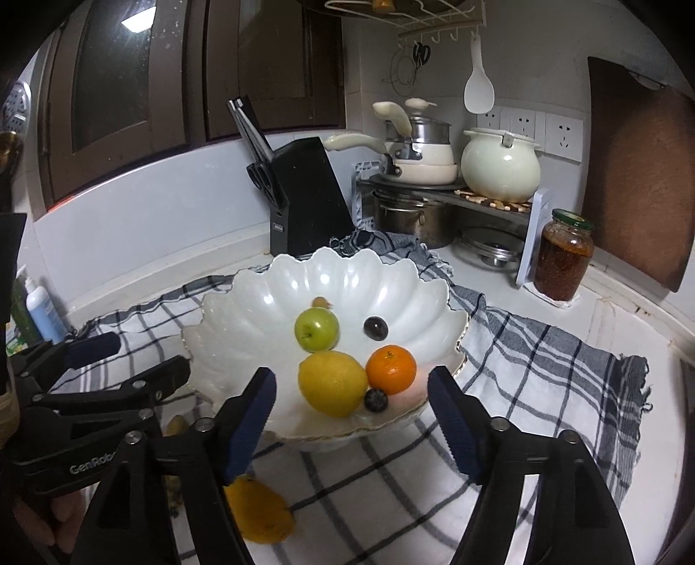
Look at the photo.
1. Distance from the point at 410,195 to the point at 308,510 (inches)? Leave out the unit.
20.4
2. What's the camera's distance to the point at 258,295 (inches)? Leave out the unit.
13.4
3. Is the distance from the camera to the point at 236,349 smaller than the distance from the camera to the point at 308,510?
No
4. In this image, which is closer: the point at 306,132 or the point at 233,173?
point at 233,173
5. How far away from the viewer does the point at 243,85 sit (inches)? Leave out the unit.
16.3
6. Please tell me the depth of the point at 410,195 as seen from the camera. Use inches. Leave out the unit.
19.4
